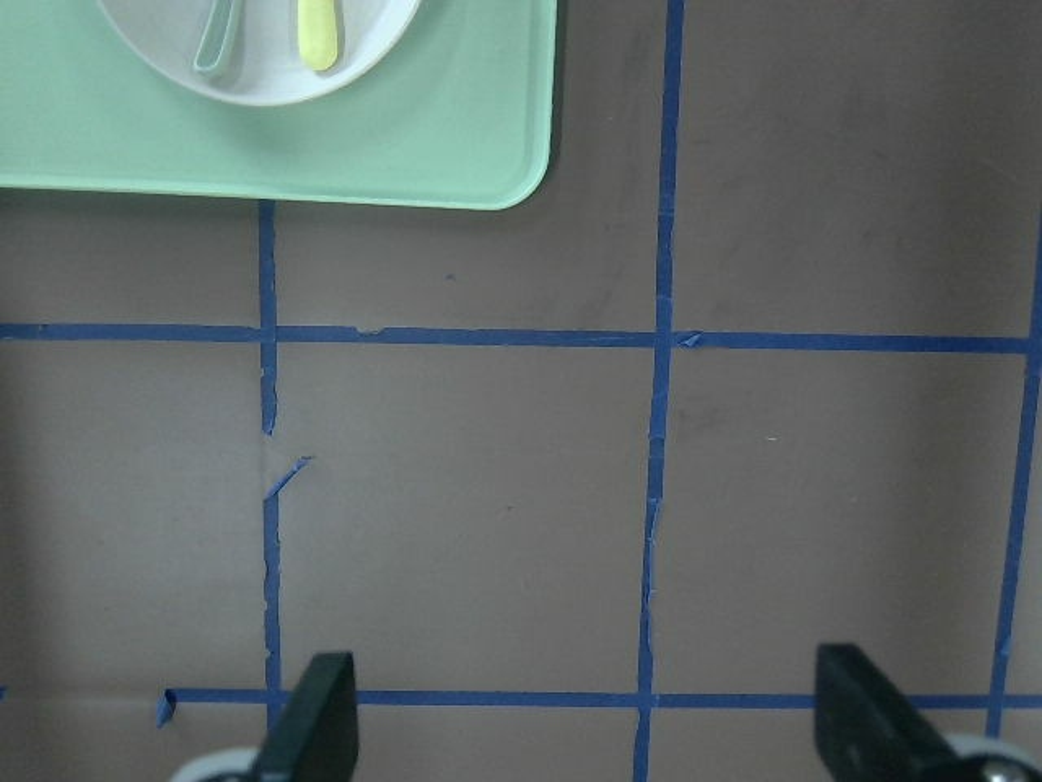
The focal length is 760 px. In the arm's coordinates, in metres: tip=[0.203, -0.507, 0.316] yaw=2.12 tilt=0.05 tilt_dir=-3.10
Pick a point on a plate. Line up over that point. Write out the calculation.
Plate: pixel (266, 74)
Spot straight below the gripper: (535, 455)
Offset right in the image ≈ -0.155 m
Offset up in the image ≈ 0.233 m
Image right, in the arm's axes = (cos(yaw), sin(yaw)) = (cos(2.12), sin(2.12)) = (-0.522, 0.853)
Image up, in the arm's axes = (-sin(yaw), cos(yaw)) = (-0.853, -0.522)
Move = offset right × image right + offset up × image up = -0.155 × (-0.522, 0.853) + 0.233 × (-0.853, -0.522) = (-0.118, -0.254) m
New position = tip + move = (0.203, -0.507) + (-0.118, -0.254) = (0.085, -0.761) m
Distance to move = √((-0.118)² + (-0.254)²) = 0.280 m
Already lined up (within 0.02 m)? 0.280 ≥ 0.02, so no
